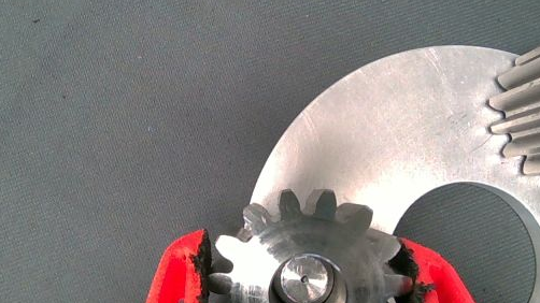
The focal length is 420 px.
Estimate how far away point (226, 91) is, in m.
0.13
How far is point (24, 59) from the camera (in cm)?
13.2
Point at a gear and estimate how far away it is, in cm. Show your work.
Location: (311, 283)
Edges: (224, 296), (398, 296)
Apparent size = 398 - 224 = 174 px
Physical size: about 3.5 cm
Depth = focal length * physical size / apparent size = 420 * 3.5 / 174 = 8.4 cm
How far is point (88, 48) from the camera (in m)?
0.13
